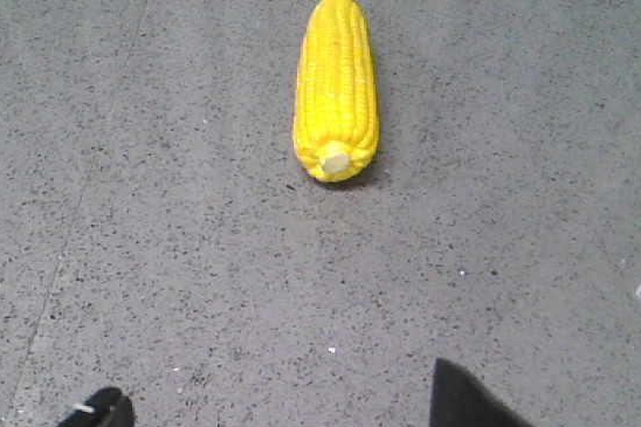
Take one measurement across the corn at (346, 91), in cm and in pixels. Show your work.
True size ≈ 4.8 cm
Endpoints: (296, 91), (374, 91)
Size in the image = 374 − 296 = 78 px
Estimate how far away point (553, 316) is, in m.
0.300
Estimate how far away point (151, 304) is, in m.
0.300
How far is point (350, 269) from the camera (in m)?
0.315
